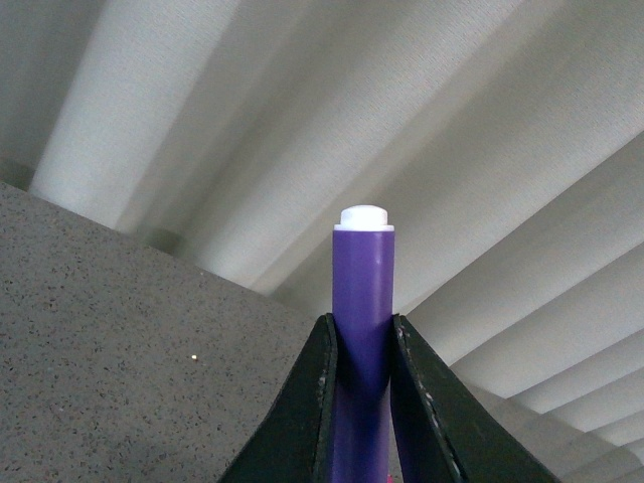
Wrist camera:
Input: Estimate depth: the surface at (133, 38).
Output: roughly 25.3 centimeters
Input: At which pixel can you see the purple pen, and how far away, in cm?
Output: (362, 303), 9.1 centimeters
